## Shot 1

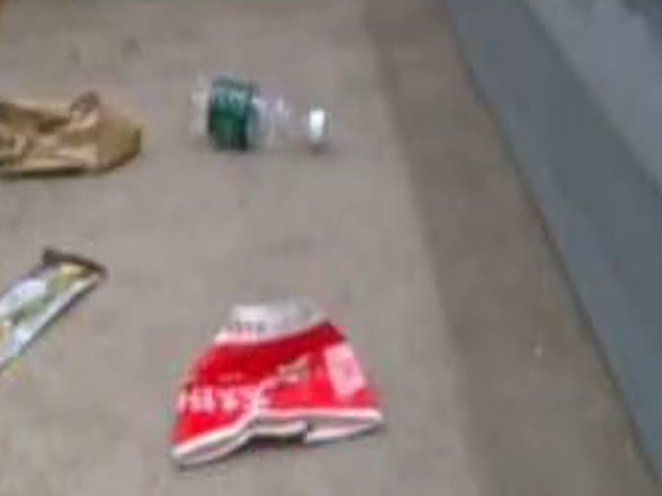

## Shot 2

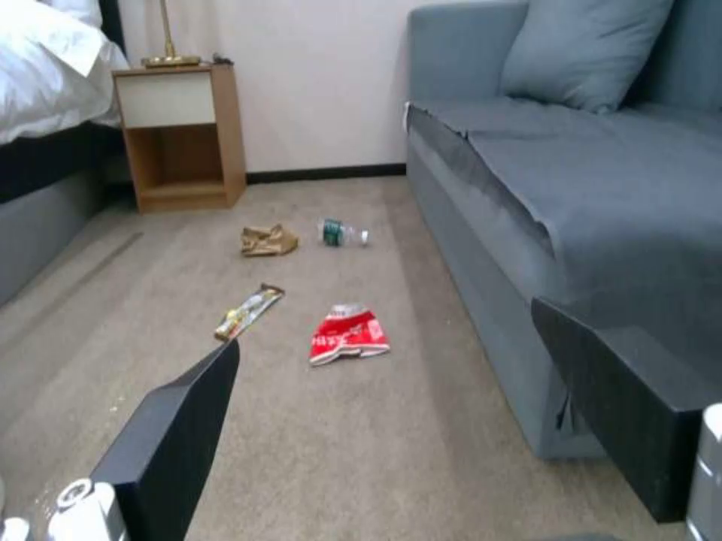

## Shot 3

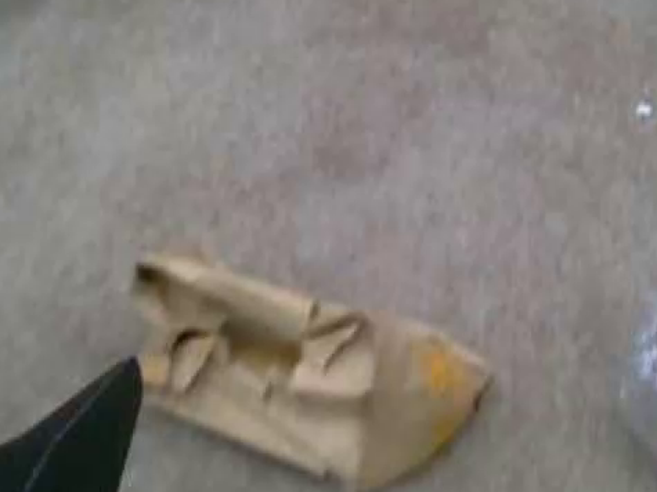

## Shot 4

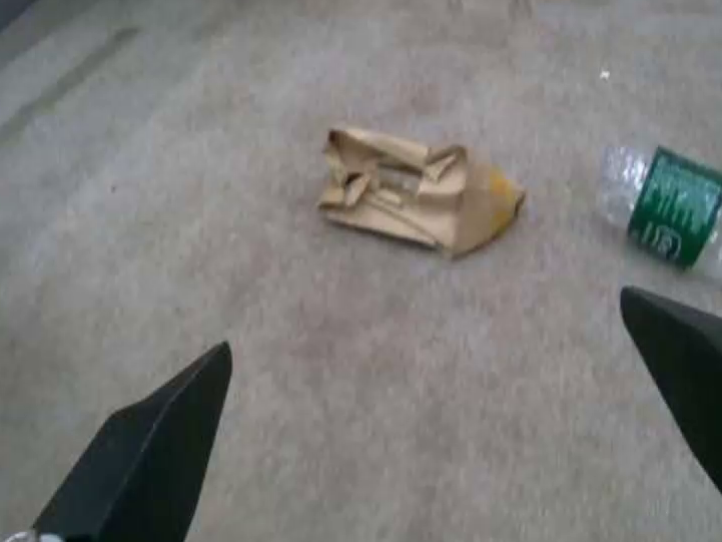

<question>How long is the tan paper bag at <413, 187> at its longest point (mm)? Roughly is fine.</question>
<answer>165 millimetres</answer>
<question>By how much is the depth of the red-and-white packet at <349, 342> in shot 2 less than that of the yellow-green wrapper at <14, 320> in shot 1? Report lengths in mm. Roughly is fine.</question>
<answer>137 millimetres</answer>
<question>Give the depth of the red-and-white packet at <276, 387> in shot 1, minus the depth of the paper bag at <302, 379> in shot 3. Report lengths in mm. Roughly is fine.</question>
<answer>473 millimetres</answer>
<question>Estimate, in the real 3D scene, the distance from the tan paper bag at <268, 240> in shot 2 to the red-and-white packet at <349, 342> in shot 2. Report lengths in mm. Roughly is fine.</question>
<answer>514 millimetres</answer>
